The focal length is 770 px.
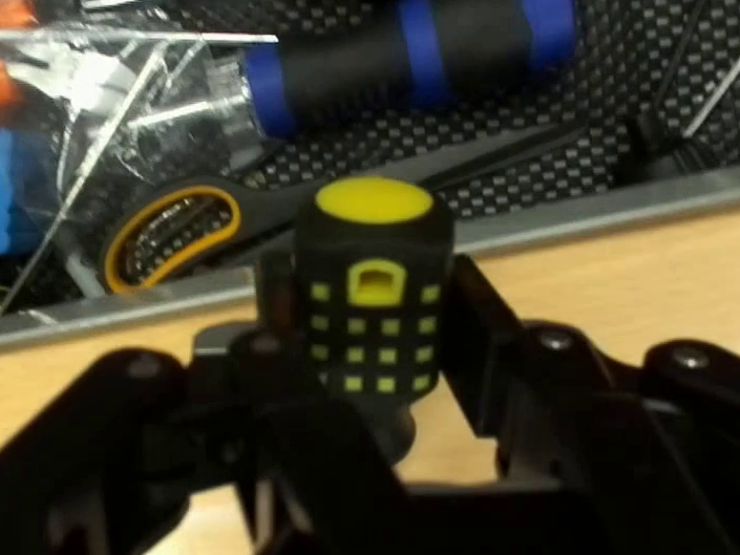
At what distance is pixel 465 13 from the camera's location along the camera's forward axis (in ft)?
0.905

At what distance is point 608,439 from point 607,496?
0.048 ft

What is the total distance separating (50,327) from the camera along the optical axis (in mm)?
226

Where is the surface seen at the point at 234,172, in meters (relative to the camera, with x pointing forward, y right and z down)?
(0.317, -0.056, -0.044)

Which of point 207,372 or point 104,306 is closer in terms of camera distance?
point 207,372

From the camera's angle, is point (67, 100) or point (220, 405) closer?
point (220, 405)

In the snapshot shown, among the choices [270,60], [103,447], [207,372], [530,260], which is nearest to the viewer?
[103,447]

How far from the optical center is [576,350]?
0.132 meters

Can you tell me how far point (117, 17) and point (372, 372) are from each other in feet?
0.710

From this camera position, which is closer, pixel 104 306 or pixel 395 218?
pixel 395 218

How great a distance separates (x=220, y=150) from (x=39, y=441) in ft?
0.758

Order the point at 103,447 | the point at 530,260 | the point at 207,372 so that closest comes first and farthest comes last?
the point at 103,447, the point at 207,372, the point at 530,260

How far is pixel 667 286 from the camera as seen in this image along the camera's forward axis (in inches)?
8.58

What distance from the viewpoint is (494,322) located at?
14.4cm

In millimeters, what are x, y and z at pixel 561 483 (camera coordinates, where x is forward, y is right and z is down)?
(94, 22, 24)

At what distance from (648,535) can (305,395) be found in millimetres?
45

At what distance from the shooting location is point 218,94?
0.307m

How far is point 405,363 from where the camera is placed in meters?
0.156

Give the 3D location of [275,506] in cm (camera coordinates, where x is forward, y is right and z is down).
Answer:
(9.4, -1.2, 2.8)

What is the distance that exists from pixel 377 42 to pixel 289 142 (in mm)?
59

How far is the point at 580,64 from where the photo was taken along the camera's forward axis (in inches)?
12.43

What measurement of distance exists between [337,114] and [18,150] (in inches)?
4.91

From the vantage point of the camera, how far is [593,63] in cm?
31.6
